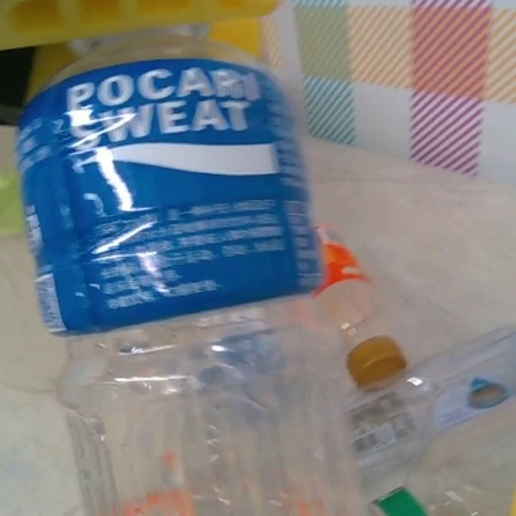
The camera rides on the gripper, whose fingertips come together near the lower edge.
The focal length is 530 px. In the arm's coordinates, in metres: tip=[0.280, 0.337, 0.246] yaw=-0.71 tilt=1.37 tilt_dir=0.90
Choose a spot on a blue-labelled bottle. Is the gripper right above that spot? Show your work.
Blue-labelled bottle: pixel (165, 203)
Going straight down, the gripper lands: below the image
Gap right in the image: about -0.006 m
Gap up in the image: about 0.032 m
Image right, in the arm's axes = (cos(yaw), sin(yaw)) = (cos(-0.71), sin(-0.71)) = (0.758, -0.652)
Image up, in the arm's axes = (-sin(yaw), cos(yaw)) = (0.652, 0.758)
Move = gap right * image right + gap up * image up = -0.006 * (0.758, -0.652) + 0.032 * (0.652, 0.758) = (0.016, 0.028) m
Goal = tip + move = (0.280, 0.337) + (0.016, 0.028) = (0.296, 0.365) m
Length of the move = sqrt(0.016^2 + 0.028^2) = 0.032 m
Lined up (within 0.02 m)? 0.032 >= 0.02, so no
